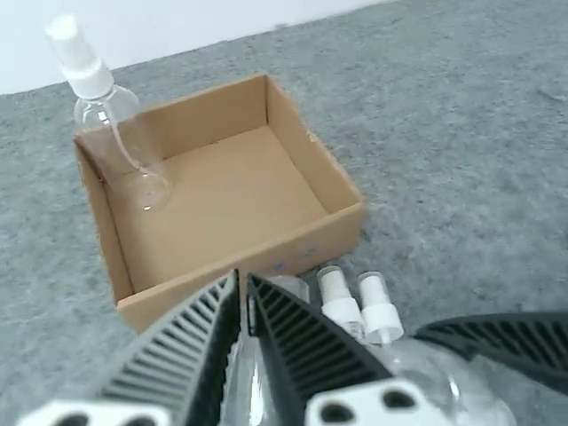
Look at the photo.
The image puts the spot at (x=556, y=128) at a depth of 362 mm.
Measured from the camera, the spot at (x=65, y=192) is 336 mm away.
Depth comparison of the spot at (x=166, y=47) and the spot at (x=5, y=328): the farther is the spot at (x=166, y=47).
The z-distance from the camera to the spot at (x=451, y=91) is 395 mm.
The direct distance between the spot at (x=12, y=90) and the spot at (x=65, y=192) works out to 164 mm.
